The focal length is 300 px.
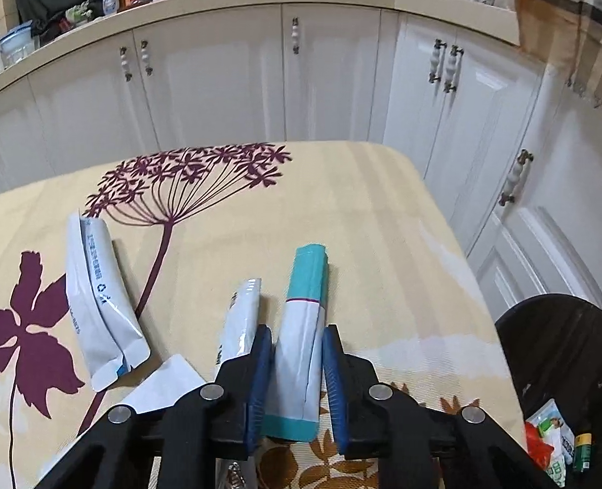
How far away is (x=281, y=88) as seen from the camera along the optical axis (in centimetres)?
86.4

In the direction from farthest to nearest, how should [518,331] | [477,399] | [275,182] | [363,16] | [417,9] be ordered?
1. [363,16]
2. [417,9]
3. [518,331]
4. [275,182]
5. [477,399]

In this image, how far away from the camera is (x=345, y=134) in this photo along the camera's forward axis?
1.017 metres

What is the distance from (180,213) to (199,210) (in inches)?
0.50

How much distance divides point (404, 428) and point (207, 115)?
3.281 ft

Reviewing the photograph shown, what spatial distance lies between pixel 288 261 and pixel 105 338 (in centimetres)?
10.0

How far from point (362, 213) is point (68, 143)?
112.5cm

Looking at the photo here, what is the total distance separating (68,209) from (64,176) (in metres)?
0.076

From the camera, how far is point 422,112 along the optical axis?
727 mm

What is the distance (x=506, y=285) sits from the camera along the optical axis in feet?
1.611

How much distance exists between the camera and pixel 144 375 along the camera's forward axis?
115mm

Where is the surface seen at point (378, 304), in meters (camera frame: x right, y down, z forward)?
(0.037, 0.028, 0.140)

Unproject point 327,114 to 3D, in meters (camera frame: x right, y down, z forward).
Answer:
(0.089, -0.434, 0.952)

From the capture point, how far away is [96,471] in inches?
1.74

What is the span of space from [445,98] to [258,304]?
2.327 feet

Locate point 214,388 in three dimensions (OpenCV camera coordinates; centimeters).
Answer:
(-2.4, 4.0, 7.6)

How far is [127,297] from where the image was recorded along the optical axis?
12.6 centimetres

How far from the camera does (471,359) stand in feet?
0.383

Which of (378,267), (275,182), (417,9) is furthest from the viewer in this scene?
(417,9)

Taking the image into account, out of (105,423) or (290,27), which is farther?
(290,27)

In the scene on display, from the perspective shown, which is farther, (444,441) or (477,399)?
(477,399)

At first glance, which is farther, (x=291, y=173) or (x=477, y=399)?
(x=291, y=173)

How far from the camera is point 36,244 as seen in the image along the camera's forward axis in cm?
17.5
